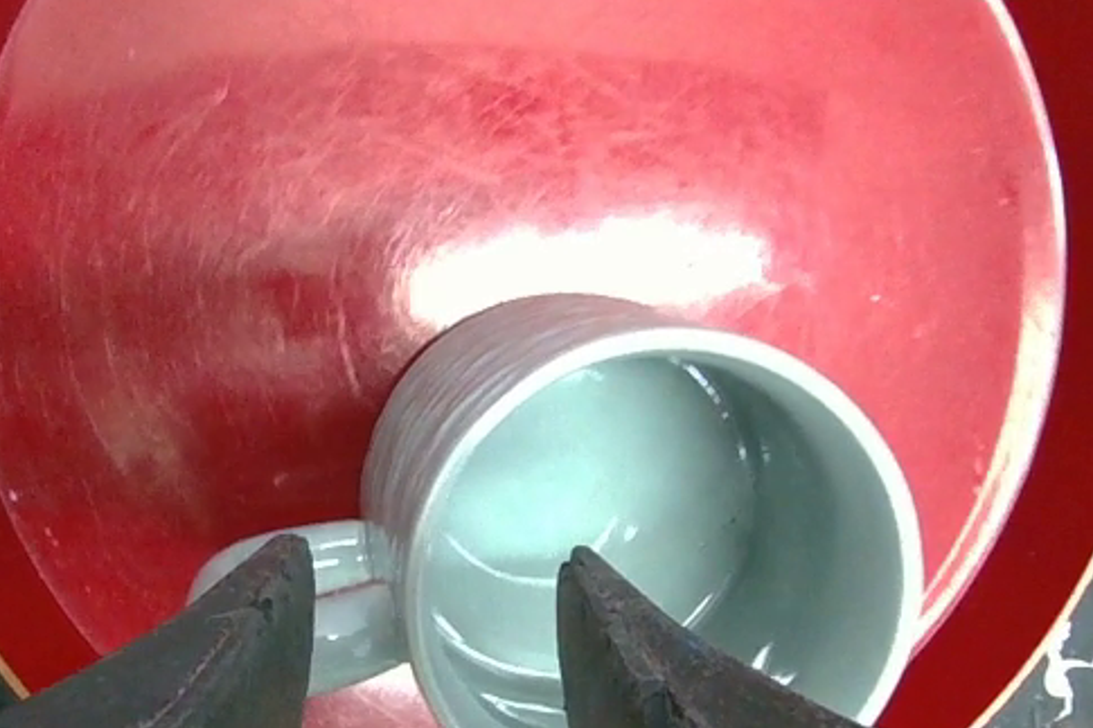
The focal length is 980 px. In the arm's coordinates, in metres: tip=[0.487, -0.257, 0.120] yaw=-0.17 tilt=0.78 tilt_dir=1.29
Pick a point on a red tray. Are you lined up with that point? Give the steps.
Red tray: pixel (341, 120)
Going straight down, the gripper lands at: (423, 543)
Offset right in the picture ≈ -0.013 m
Offset up in the picture ≈ 0.086 m
Picture right, in the arm's axes = (cos(yaw), sin(yaw)) = (cos(-0.17), sin(-0.17)) = (0.986, -0.169)
Picture up, in the arm's axes = (-sin(yaw), cos(yaw)) = (0.169, 0.986)
Move = offset right · picture right + offset up · picture up = -0.013 · (0.986, -0.169) + 0.086 · (0.169, 0.986) = (0.002, 0.087) m
Goal = tip + move = (0.487, -0.257) + (0.002, 0.087) = (0.489, -0.170) m
Length of the move = √(0.002² + 0.087²) = 0.087 m
Lined up (within 0.02 m)? 0.087 ≥ 0.02, so no
